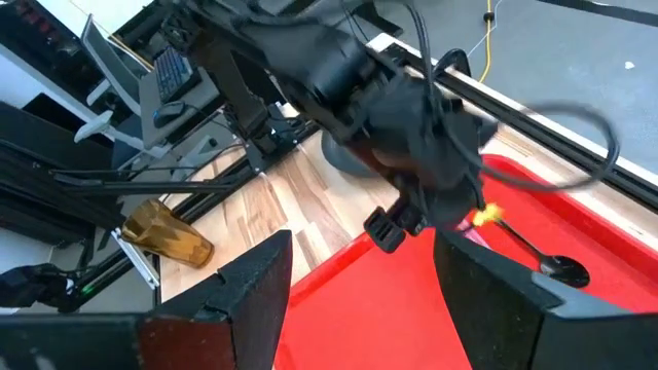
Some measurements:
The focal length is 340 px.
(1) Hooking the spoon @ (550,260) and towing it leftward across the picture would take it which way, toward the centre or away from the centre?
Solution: toward the centre
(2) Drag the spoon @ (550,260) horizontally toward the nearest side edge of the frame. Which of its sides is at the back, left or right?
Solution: left
